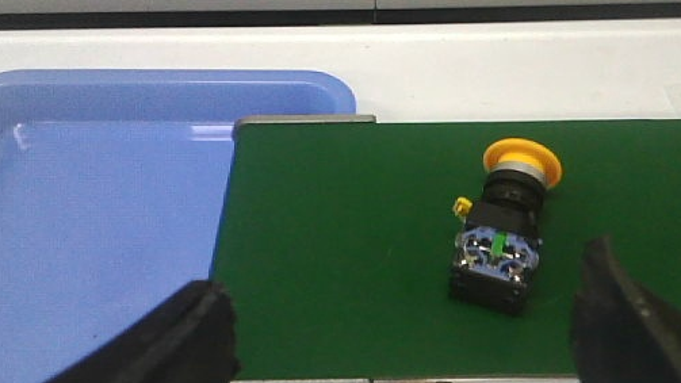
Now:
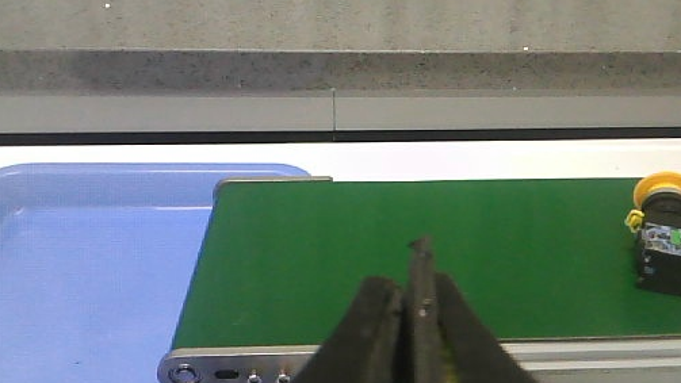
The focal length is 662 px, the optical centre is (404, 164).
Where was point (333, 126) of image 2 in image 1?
[374, 5]
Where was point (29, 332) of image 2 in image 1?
[39, 295]
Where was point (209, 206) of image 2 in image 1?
[231, 121]
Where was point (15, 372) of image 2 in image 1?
[28, 350]
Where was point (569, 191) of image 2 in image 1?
[674, 134]
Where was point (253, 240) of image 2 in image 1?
[282, 211]
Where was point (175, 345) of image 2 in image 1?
hidden
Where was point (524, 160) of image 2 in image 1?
[608, 51]
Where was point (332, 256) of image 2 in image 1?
[377, 237]
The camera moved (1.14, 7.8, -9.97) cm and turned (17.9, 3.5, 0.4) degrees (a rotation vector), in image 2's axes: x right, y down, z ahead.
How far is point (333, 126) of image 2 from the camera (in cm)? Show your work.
Same point in image 1: (374, 5)
Lens distortion: small
Corrected for the turn = (374, 5) rotated by (-17.9, -3.5, -0.4) degrees = (334, 215)
Disparity in y = 215 - 126 = 89 px
Pixels from centre = 215 - 164 = 51 px
Depth = (focal length · move down - pixels from centre · move ahead) / disparity = (662 · 7.8 - 51 · (-9.97)) / 89 = (5163.6 - (-508.47)) / 89 = 5672.07 / 89 = 63.7 cm
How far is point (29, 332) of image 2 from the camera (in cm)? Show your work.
Same point in image 1: (39, 295)
Lens distortion: small
Corrected for the turn = (39, 295) rotated by (-17.9, -3.5, -0.4) degrees = (-65, 547)
Disparity in y = 547 - 332 = 215 px
Pixels from centre = 547 - 164 = 383 px
Depth = (focal length · move down - pixels from centre · move ahead) / disparity = (662 · 7.8 - 383 · (-9.97)) / 215 = (5163.6 - (-3818.51)) / 215 = 8982.11 / 215 = 41.8 cm
